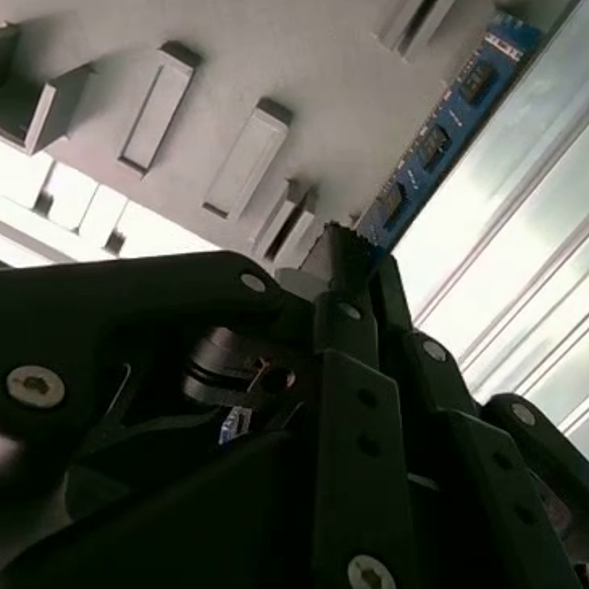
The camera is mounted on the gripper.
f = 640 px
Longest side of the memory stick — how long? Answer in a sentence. My estimate is 2.3 inches.
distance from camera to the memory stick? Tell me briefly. About 5.9 inches.
